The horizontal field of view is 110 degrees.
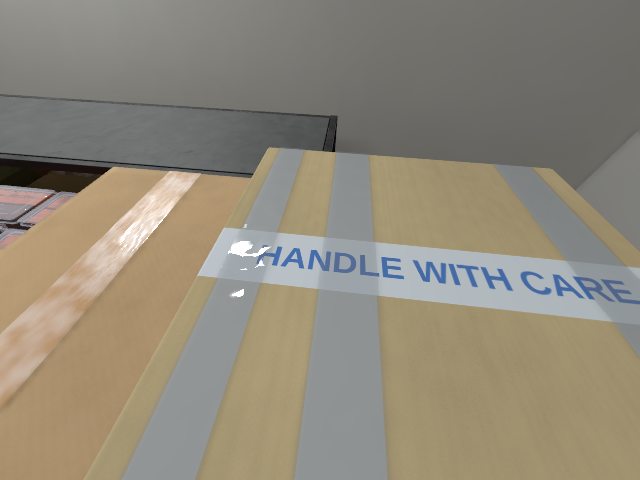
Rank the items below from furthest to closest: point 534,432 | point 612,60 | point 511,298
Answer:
point 612,60, point 511,298, point 534,432

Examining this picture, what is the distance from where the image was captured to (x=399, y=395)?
13.3 cm

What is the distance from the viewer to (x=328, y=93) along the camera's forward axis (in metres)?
1.10

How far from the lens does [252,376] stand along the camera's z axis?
138mm

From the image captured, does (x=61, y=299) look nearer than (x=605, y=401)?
No

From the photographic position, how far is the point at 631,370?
14.4 cm

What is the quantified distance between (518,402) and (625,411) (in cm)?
6.0

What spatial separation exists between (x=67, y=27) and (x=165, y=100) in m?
0.43

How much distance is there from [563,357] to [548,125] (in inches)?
58.57

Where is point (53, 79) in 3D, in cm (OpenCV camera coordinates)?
(-141.6, -85.3, 119.6)

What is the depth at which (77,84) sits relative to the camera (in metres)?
1.20

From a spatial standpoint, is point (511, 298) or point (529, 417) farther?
point (511, 298)

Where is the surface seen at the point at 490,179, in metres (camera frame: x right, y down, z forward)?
(0.217, -0.077, 0.287)

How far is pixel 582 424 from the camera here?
0.13m

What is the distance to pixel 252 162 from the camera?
56.7 cm

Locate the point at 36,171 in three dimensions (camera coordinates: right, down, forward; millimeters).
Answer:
(-1047, -253, 832)

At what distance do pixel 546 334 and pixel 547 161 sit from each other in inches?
62.77

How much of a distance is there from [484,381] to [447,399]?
0.092ft

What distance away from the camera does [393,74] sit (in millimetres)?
1017

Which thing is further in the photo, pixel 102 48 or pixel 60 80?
pixel 60 80

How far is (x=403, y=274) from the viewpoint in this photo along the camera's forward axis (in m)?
0.19

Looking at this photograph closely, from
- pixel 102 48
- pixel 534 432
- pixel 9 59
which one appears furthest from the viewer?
pixel 9 59

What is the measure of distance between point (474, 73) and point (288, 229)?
126.1 centimetres
